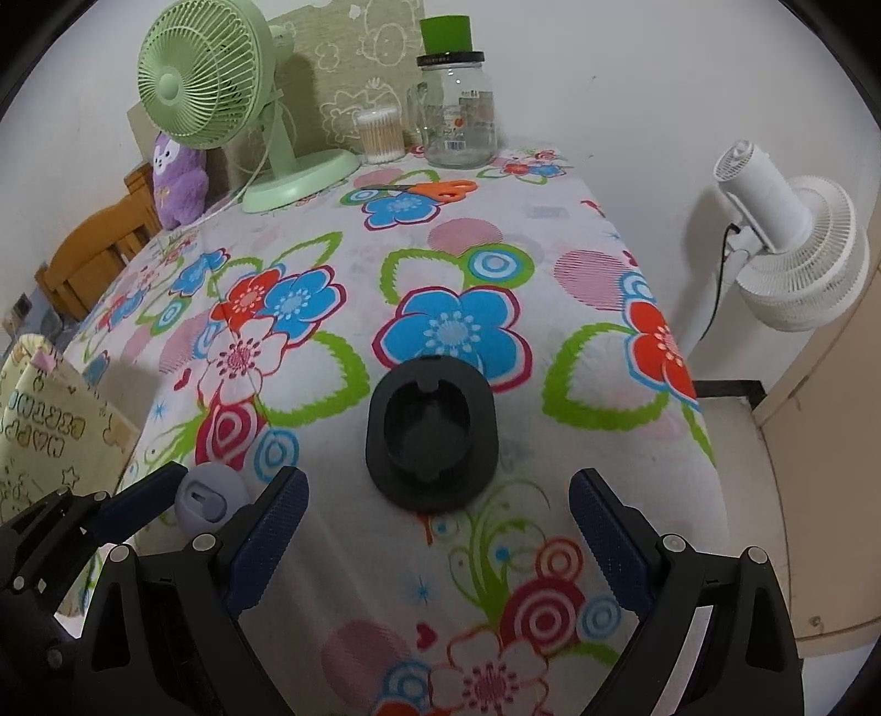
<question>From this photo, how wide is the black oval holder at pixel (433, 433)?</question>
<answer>Approximately 0.054 metres.</answer>
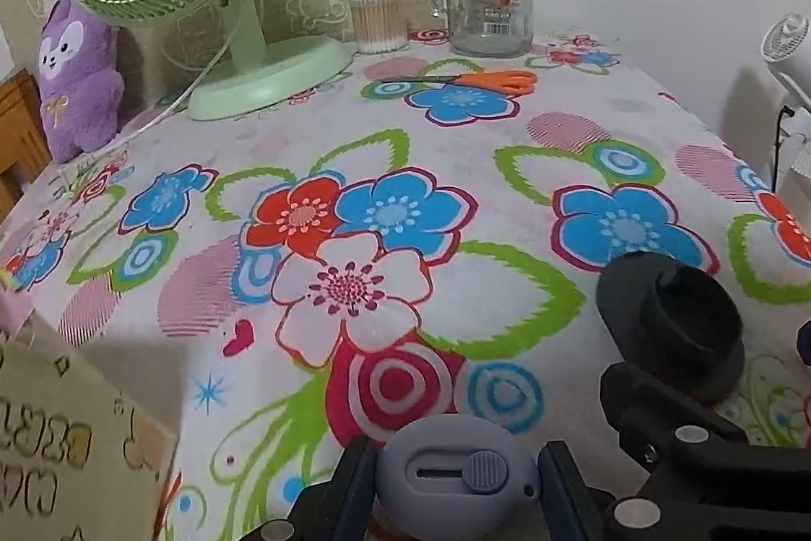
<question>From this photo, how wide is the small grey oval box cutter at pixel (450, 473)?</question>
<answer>Approximately 0.040 metres.</answer>
